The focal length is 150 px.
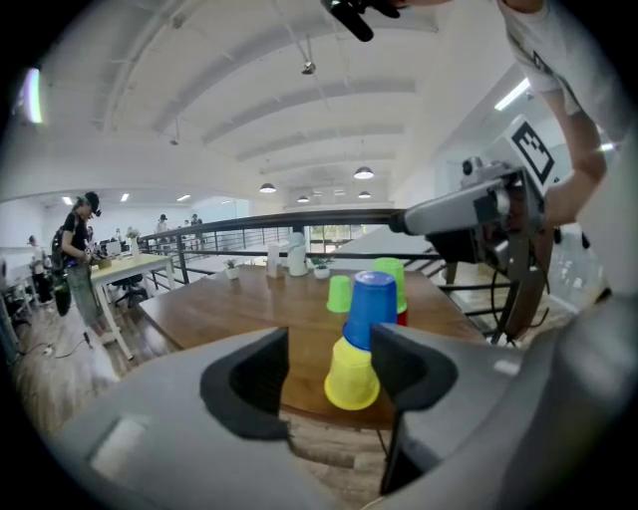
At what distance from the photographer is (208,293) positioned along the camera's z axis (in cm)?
44.9

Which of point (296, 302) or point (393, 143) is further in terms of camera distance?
point (393, 143)

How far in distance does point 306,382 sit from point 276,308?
0.233 m

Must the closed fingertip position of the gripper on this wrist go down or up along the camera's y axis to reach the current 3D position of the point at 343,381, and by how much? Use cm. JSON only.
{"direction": "down", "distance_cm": 9.0}

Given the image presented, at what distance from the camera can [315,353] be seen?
234 mm

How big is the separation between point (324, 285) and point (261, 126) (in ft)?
14.406

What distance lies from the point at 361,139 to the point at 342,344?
4762mm

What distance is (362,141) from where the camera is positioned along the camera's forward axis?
11.726 feet

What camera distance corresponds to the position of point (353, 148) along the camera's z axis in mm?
3880

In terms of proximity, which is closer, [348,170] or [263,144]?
[263,144]

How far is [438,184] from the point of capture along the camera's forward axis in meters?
2.410

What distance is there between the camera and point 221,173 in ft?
12.424

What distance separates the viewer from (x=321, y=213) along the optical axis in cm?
74.4

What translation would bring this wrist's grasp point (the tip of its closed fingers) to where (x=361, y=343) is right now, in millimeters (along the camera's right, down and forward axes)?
(30, 43, 34)

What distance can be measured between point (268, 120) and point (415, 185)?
157.88 inches

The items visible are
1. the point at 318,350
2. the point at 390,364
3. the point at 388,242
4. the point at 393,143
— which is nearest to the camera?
the point at 390,364

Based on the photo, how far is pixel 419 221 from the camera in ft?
0.351

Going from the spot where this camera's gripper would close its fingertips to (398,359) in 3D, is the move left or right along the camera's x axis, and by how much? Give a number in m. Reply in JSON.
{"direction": "right", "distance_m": 0.026}

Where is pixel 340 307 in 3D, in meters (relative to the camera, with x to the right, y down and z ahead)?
(0.037, 0.137, 0.360)

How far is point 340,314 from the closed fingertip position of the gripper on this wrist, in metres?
0.263

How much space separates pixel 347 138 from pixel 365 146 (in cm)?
61.0

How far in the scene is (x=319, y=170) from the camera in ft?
16.501

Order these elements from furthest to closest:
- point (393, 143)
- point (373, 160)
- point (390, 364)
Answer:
1. point (373, 160)
2. point (393, 143)
3. point (390, 364)

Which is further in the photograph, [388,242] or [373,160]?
[373,160]

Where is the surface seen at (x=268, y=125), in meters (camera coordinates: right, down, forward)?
(-1.430, -3.208, 2.945)

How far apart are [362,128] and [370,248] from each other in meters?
3.294

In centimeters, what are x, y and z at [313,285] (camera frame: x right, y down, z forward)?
(-4.4, 11.9, 53.3)
